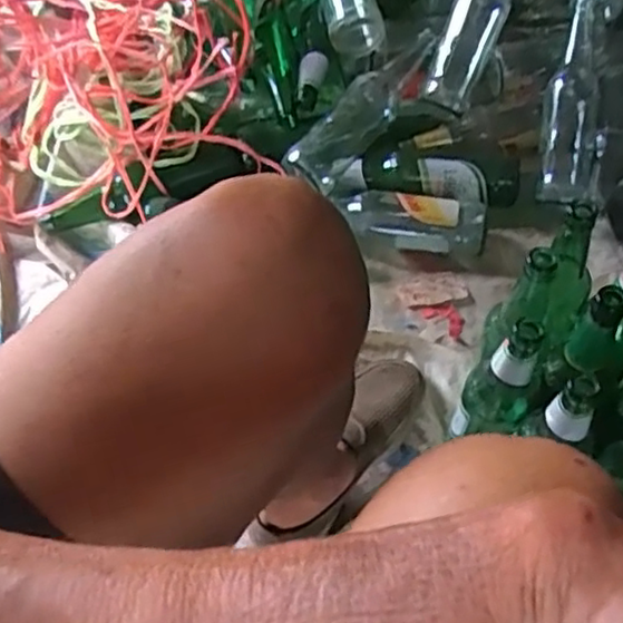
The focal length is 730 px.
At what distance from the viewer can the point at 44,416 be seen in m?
0.30

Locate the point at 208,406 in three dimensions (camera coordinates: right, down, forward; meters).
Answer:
(-0.042, 0.040, 0.300)

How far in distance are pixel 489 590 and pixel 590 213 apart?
0.57 meters

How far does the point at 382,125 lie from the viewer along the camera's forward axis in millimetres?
1021

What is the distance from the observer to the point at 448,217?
0.95m

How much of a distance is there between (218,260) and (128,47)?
856 mm

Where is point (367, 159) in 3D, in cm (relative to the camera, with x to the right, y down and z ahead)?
(8.0, -21.0, 104.3)

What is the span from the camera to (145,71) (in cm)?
108.2

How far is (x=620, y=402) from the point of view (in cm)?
64.1

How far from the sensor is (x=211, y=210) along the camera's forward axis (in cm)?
31.8

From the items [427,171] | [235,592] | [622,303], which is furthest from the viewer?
[427,171]

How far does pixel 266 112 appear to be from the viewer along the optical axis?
1134mm

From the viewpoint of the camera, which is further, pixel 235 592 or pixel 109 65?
pixel 109 65

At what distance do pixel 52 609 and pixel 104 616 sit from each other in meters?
0.01

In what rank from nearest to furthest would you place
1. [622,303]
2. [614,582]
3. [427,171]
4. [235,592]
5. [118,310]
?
[614,582] < [235,592] < [118,310] < [622,303] < [427,171]

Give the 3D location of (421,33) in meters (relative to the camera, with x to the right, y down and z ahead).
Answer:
(0.153, -0.376, 1.029)

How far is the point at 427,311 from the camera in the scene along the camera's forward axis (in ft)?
3.01

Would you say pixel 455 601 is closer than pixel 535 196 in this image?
Yes

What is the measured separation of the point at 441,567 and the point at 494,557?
0.01 metres

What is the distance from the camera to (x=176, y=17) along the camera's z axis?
1.08m

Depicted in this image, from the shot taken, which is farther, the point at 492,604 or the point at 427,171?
the point at 427,171

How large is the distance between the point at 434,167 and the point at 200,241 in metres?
0.72

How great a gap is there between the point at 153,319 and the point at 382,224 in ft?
2.32
